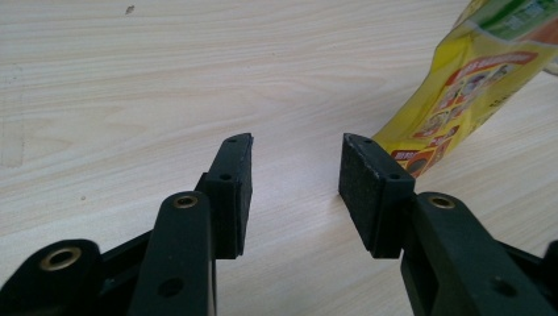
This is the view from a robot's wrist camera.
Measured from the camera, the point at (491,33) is 0.089 metres away.
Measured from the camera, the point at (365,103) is 0.230 metres away.
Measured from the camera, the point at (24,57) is 0.199 metres away.
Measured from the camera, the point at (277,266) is 0.143 metres away.
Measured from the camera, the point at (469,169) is 0.206 metres away.
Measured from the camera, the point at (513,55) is 0.114 metres away.
